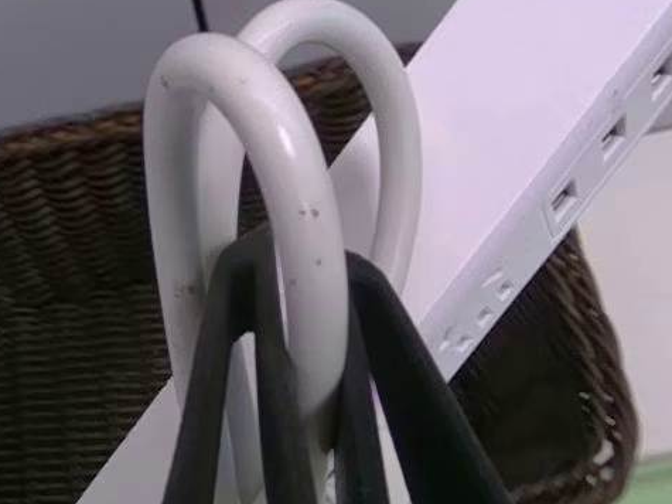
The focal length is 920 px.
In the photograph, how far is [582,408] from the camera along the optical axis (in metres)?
0.325

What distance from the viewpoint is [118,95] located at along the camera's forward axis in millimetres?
377

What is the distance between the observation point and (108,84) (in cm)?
37.1

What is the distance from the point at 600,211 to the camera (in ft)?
1.564

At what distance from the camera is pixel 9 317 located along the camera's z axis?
1.446 feet

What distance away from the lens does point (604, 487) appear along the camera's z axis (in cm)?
30.8

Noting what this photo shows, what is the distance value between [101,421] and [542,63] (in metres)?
0.306

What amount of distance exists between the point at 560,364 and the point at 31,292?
0.826 feet

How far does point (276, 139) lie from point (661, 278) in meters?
0.379

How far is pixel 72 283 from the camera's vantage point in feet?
1.445

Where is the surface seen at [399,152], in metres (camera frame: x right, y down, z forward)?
(0.010, -0.017, 0.159)

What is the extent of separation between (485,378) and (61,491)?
0.645 feet

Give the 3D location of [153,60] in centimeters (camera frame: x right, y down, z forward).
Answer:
(-7.4, -7.7, 36.3)

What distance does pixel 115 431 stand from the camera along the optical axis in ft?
1.352

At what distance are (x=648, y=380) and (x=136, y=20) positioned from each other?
0.907 feet

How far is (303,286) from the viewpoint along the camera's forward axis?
0.391ft

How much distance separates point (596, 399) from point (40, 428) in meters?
0.247

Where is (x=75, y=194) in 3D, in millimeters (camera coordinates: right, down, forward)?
(-116, -25, 396)
